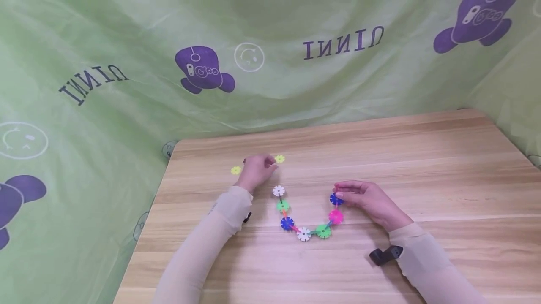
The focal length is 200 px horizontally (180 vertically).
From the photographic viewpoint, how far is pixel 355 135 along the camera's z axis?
24.59 inches

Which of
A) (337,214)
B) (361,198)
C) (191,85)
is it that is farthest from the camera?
(191,85)

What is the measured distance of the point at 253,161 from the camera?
0.474 m

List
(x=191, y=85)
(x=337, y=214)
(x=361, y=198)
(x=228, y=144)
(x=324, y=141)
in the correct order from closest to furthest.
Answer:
(x=361, y=198) → (x=337, y=214) → (x=191, y=85) → (x=324, y=141) → (x=228, y=144)

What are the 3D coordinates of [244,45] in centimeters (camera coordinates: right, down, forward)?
(-6.3, -27.6, 45.8)

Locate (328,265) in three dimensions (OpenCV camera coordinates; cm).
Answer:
(12.3, 26.8, 41.9)

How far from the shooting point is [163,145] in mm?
725

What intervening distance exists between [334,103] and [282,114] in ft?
0.537

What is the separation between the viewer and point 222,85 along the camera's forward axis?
0.512m

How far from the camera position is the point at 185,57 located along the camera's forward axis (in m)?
0.448

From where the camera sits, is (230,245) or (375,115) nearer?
(230,245)

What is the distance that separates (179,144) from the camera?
0.732 metres

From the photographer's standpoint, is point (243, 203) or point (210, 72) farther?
point (210, 72)

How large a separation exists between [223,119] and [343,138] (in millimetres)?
392

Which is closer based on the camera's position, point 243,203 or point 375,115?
point 243,203

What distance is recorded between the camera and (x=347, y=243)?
1.441 ft

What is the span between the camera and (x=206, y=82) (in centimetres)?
50.5

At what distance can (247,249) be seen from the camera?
18.47 inches

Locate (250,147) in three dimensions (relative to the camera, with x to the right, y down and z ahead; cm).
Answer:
(-7.3, -1.6, 67.6)

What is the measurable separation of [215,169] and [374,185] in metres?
0.460

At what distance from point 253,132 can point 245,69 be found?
26.1 centimetres

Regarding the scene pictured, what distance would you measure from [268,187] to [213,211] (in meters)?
0.191

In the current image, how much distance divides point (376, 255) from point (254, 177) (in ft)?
0.999
